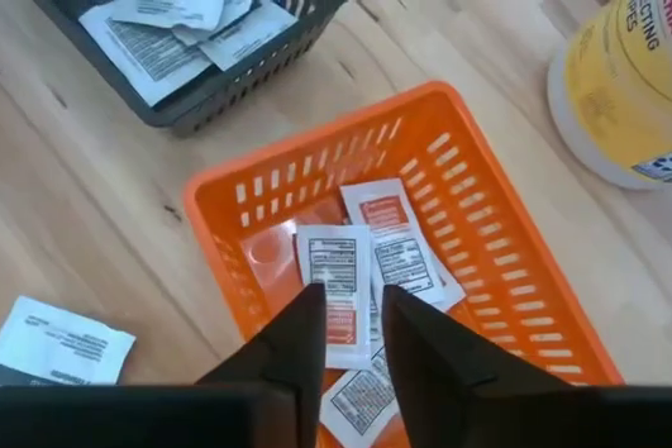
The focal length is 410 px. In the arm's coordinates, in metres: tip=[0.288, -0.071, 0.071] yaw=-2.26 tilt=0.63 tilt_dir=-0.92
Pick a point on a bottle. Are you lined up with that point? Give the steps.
Bottle: at (652, 82)
Where the gripper would land, going straight down: (307, 312)
Error right in the picture: about 0.146 m
Error up in the picture: about 0.098 m
Picture right, in the arm's axes = (cos(yaw), sin(yaw)) = (cos(-2.26), sin(-2.26)) = (-0.636, -0.772)
Picture up, in the arm's axes = (-sin(yaw), cos(yaw)) = (0.772, -0.636)
Move = error right * picture right + error up * picture up = 0.146 * (-0.636, -0.772) + 0.098 * (0.772, -0.636) = (-0.017, -0.175) m
Target = tip + move = (0.288, -0.071) + (-0.017, -0.175) = (0.271, -0.246) m
Length of the move = sqrt((-0.017)^2 + (-0.175)^2) = 0.176 m
Lined up (within 0.02 m)? 0.176 >= 0.02, so no
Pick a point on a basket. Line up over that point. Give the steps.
Basket: at (505, 291)
Where the gripper would land, going straight down: (307, 312)
Error right in the picture: about 0.083 m
Error up in the picture: about 0.008 m
Picture right, in the arm's axes = (cos(yaw), sin(yaw)) = (cos(-2.26), sin(-2.26)) = (-0.636, -0.772)
Picture up, in the arm's axes = (-sin(yaw), cos(yaw)) = (0.772, -0.636)
Move = error right * picture right + error up * picture up = 0.083 * (-0.636, -0.772) + 0.008 * (0.772, -0.636) = (-0.047, -0.069) m
Target = tip + move = (0.288, -0.071) + (-0.047, -0.069) = (0.241, -0.140) m
Length of the move = sqrt((-0.047)^2 + (-0.069)^2) = 0.083 m
Lined up to begin with (within 0.02 m)? 0.083 >= 0.02, so no
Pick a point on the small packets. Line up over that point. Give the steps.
Small packets: at (379, 273)
Where the gripper would land, going straight down: (307, 312)
Error right in the picture: about 0.032 m
Error up in the picture: about 0.017 m
Picture right, in the arm's axes = (cos(yaw), sin(yaw)) = (cos(-2.26), sin(-2.26)) = (-0.636, -0.772)
Picture up, in the arm's axes = (-sin(yaw), cos(yaw)) = (0.772, -0.636)
Move = error right * picture right + error up * picture up = 0.032 * (-0.636, -0.772) + 0.017 * (0.772, -0.636) = (-0.007, -0.036) m
Target = tip + move = (0.288, -0.071) + (-0.007, -0.036) = (0.281, -0.107) m
Length of the move = sqrt((-0.007)^2 + (-0.036)^2) = 0.037 m
Lined up to begin with (within 0.02 m)? 0.037 >= 0.02, so no
